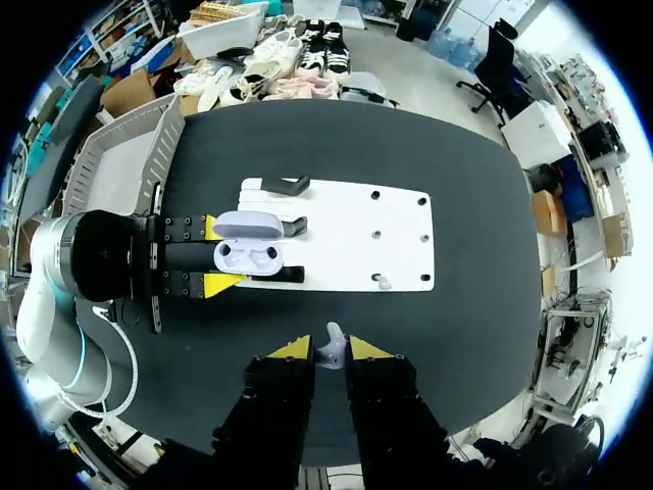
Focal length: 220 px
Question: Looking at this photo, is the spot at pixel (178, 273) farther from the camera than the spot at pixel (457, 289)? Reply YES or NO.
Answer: NO.

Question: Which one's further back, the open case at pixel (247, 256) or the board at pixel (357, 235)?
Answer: The board.

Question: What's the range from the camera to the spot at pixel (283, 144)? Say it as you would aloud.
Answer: Thirty-two centimetres.

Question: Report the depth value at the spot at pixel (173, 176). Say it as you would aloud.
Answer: Twenty-nine centimetres.

